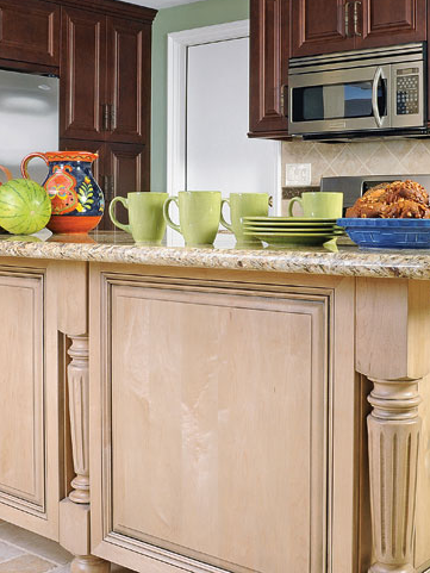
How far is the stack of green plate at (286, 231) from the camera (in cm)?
180.7
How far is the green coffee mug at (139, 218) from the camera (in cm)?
206.2
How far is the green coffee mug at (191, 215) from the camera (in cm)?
194.3
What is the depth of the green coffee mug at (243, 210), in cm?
195.3
